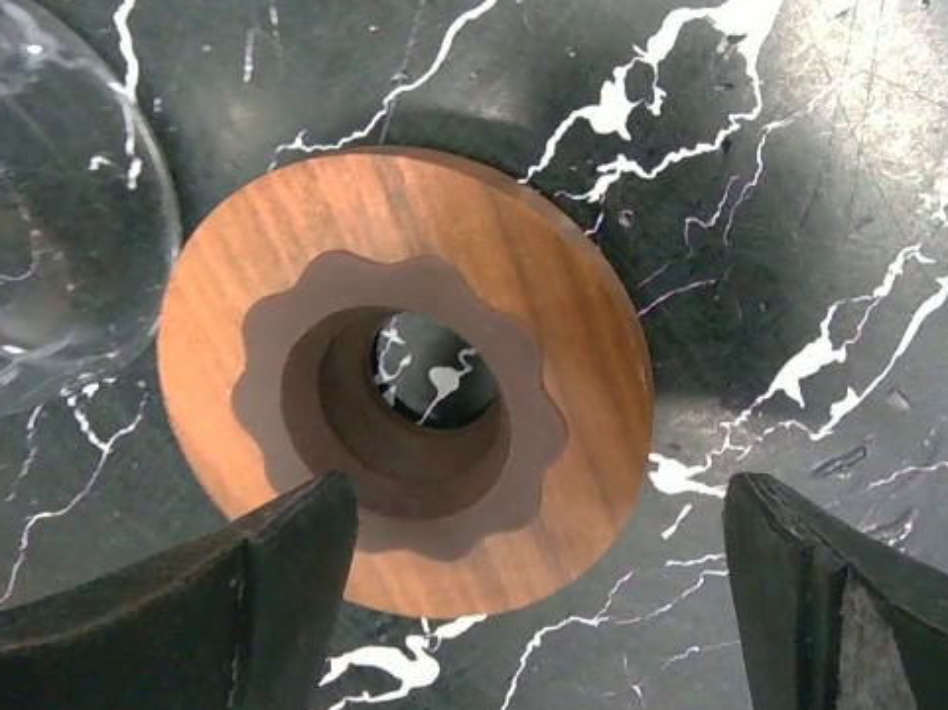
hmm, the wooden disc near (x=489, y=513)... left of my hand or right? Hmm, left.
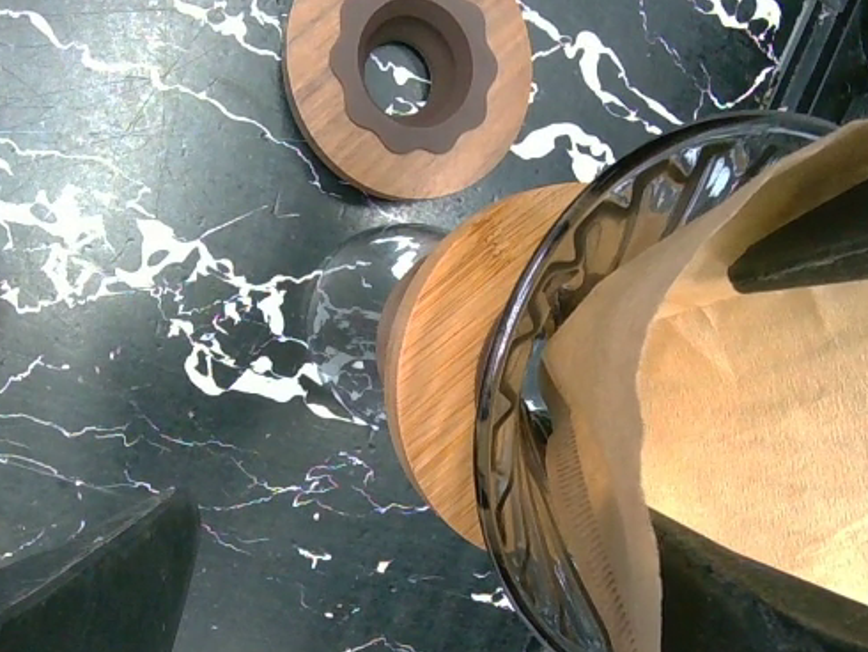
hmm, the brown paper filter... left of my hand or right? Hmm, right.
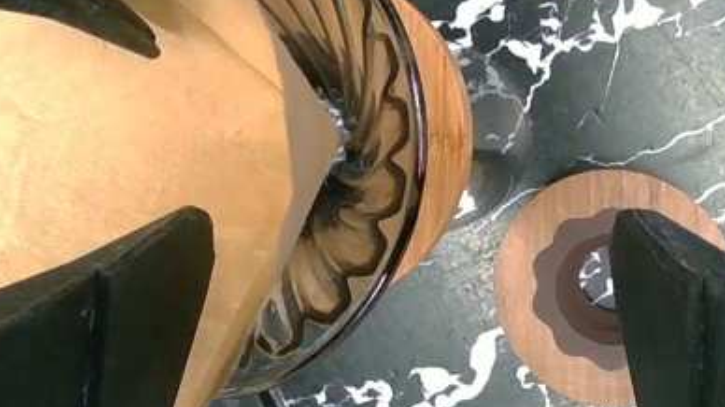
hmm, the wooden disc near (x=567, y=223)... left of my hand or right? Hmm, right.
